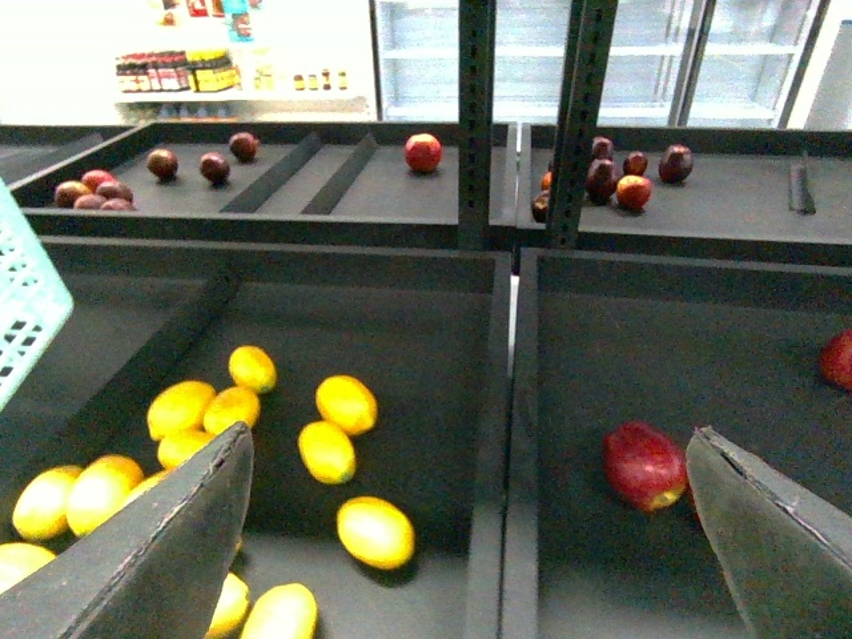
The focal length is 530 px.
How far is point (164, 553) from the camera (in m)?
0.071
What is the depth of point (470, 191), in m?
0.855
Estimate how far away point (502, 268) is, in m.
0.856
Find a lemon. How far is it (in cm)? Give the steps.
Position in the image: (376, 530)
Edges: (337, 533), (414, 533)
Size in the image = 414 - 337 = 77 px
Physical size ≈ 7.4 cm
Distance from the camera = focal length * physical size / size in the image = 530 * 7.4 / 77 = 50.9 cm
